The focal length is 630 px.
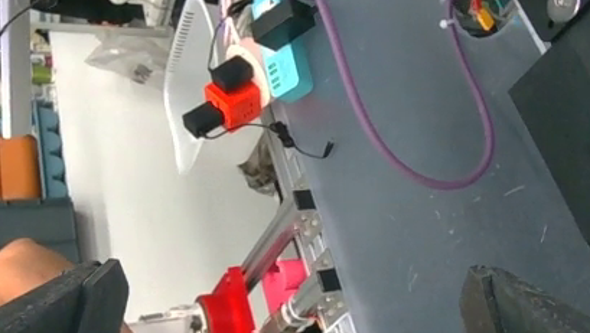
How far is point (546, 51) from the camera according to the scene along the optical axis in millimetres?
494

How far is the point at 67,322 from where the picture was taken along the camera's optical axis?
0.375ft

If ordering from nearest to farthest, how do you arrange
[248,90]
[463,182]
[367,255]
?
1. [463,182]
2. [367,255]
3. [248,90]

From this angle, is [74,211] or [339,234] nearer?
[339,234]

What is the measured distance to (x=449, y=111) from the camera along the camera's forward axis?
0.60 m

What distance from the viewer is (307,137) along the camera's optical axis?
874mm

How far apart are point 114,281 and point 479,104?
1.521 ft

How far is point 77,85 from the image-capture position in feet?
8.76

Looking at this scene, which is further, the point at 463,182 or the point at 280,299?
the point at 280,299

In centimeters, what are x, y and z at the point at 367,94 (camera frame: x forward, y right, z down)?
(73.3, 8.4, -8.3)

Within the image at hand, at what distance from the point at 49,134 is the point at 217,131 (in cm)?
183.1

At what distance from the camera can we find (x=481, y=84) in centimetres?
56.1

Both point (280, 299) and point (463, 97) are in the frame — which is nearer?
point (463, 97)

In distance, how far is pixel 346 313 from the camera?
0.79m

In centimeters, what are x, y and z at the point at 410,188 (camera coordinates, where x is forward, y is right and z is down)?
(66.2, 12.2, 2.3)

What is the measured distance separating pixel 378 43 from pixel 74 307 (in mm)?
629

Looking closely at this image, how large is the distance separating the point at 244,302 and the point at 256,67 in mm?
403

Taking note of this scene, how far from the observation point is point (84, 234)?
234.0cm

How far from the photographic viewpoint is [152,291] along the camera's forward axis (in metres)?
2.30

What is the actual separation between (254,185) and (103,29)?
64.97 inches

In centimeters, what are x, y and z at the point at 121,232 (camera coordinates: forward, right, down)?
(239.1, -65.9, 25.4)

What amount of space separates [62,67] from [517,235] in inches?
98.57

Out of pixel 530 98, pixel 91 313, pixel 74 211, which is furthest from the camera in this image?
pixel 74 211
